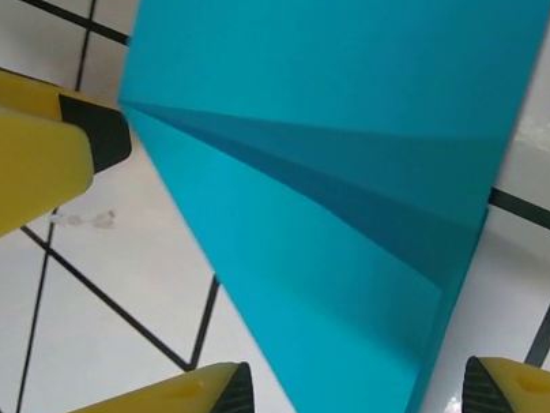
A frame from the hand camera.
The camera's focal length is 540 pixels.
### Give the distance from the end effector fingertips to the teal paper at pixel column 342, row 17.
3.9 inches

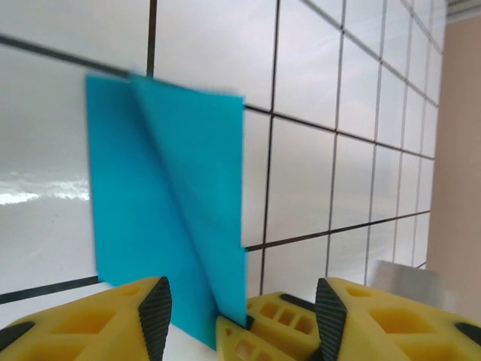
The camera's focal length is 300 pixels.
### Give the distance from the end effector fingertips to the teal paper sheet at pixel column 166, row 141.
3.6 inches

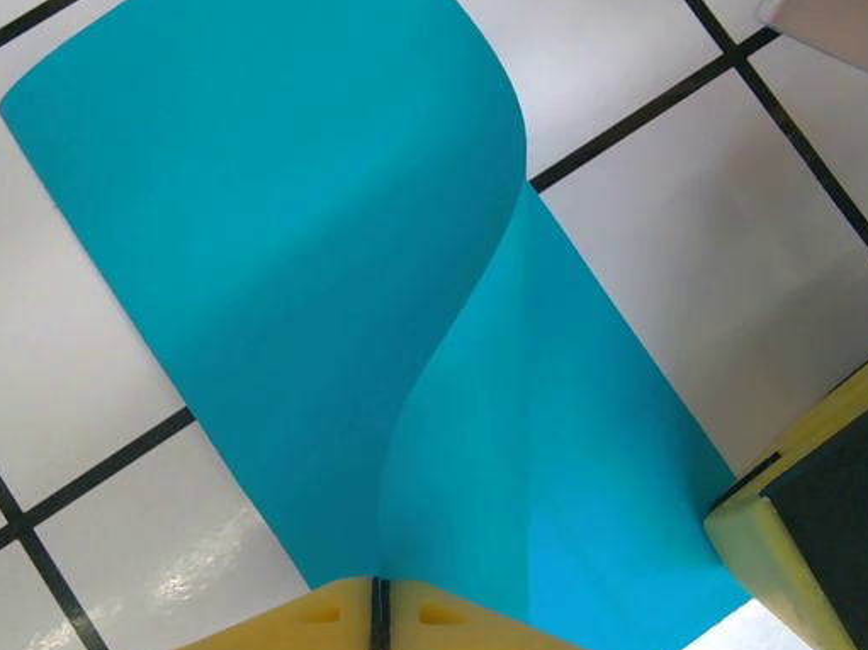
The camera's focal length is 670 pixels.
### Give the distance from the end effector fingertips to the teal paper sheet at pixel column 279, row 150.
4.2 inches

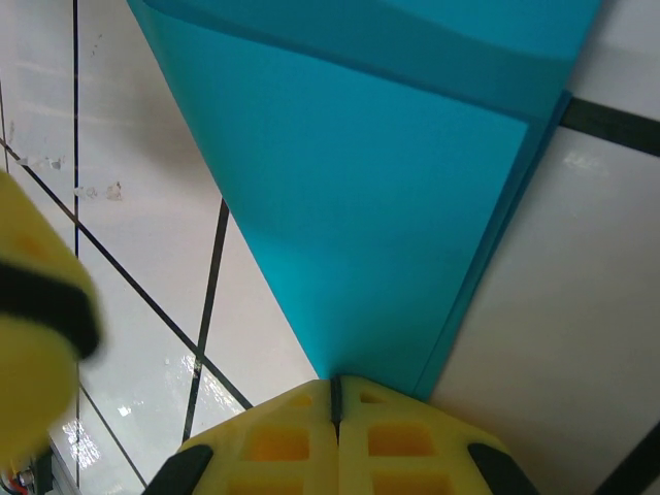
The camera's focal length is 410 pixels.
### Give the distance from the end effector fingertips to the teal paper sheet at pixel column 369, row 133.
2.3 inches

